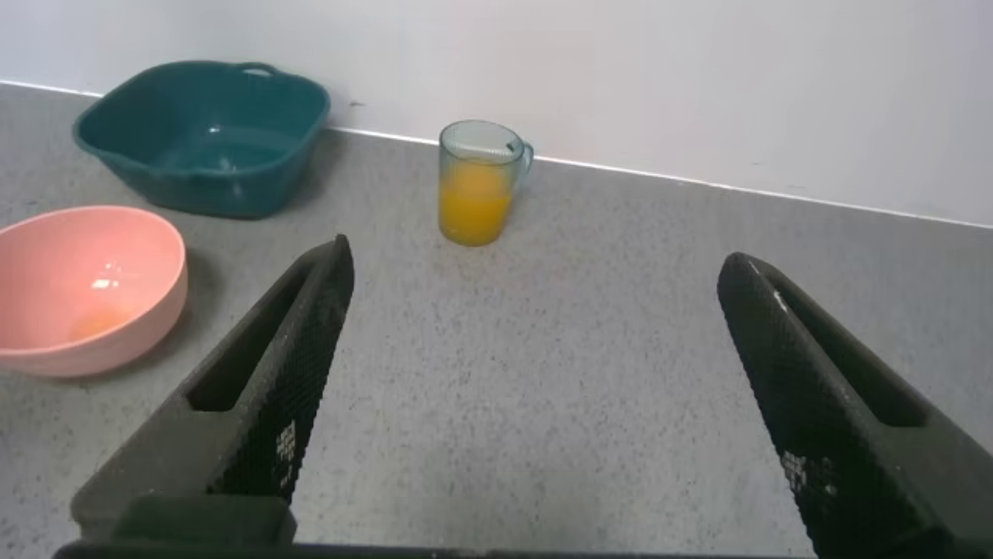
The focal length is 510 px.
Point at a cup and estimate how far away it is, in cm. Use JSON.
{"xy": [478, 184], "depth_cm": 48.6}
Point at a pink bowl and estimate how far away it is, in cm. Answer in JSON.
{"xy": [87, 288], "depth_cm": 41.2}
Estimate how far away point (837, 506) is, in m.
0.079
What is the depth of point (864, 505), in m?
0.073
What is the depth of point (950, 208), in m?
0.721
